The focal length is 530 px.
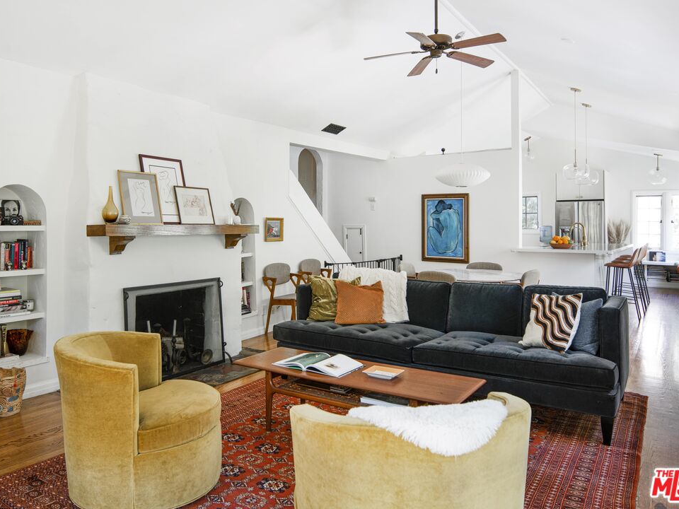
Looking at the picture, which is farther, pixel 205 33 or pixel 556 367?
pixel 205 33

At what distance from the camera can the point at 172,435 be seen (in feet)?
8.37

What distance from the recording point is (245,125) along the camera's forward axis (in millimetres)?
6383

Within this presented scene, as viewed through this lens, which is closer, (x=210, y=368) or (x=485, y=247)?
(x=210, y=368)

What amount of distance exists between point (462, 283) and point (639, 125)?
541cm

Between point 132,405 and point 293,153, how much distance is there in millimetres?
6901

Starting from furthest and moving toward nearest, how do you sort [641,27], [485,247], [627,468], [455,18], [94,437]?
[485,247], [455,18], [641,27], [627,468], [94,437]

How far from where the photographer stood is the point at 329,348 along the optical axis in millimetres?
4538

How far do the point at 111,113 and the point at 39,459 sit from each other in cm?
284

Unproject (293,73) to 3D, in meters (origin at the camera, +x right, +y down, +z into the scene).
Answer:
(-0.50, -1.96, 5.69)

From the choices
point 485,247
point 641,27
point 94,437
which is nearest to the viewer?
point 94,437

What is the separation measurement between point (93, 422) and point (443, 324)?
3.10 meters

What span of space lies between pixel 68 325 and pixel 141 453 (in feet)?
8.06

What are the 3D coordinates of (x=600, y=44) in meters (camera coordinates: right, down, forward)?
(2.30, -1.86, 4.73)

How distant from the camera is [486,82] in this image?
811cm

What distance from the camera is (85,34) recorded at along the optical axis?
397 cm

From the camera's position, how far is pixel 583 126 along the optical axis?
31.1ft

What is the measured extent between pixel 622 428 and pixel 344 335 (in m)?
2.10

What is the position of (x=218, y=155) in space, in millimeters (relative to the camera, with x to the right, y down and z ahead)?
(-1278, -1053, 5560)

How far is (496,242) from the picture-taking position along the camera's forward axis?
8.47 metres

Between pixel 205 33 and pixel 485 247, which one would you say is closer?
pixel 205 33

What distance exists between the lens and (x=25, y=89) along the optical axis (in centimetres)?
411

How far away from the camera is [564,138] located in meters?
10.9
